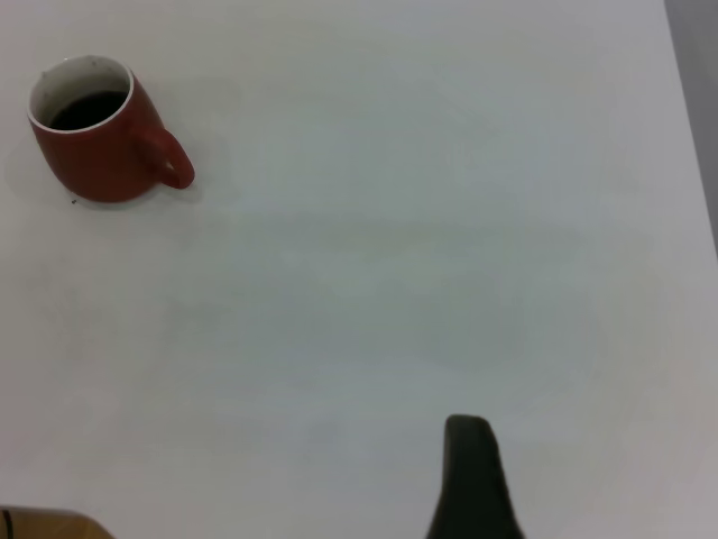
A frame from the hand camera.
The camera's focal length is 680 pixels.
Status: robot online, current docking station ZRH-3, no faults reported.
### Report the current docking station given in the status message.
Docking station ZRH-3.

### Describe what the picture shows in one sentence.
A mug with dark contents sits near the upper left of a mostly bare, pale surface, with a dark finger-like object and a tan object at the bottom edge.

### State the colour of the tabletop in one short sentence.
The tabletop is a pale greyish white.

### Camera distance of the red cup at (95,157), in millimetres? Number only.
525

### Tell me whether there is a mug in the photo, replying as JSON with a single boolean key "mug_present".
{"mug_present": true}

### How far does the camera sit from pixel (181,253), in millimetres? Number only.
554

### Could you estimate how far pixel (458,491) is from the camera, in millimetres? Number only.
98

